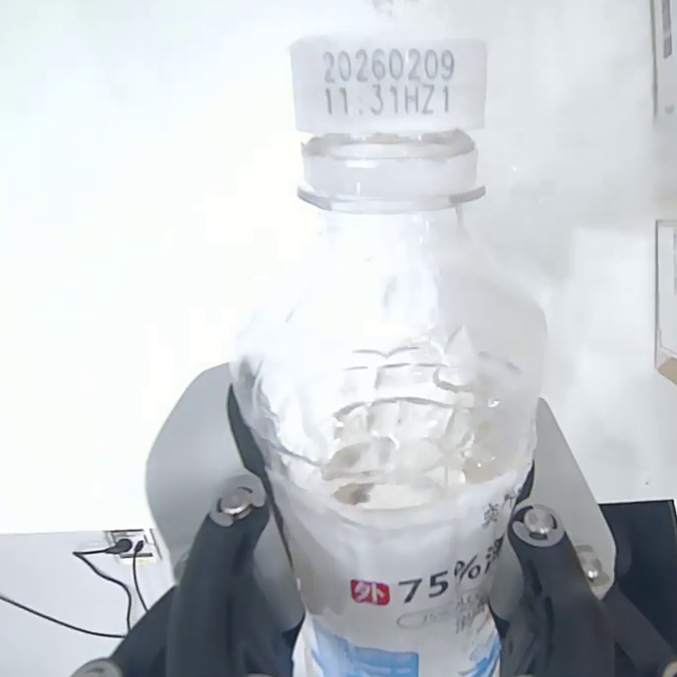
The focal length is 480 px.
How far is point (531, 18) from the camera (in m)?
0.240
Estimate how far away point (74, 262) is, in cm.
29.2
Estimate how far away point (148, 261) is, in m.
0.291
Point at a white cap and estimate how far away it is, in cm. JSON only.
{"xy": [356, 87], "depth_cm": 6.9}
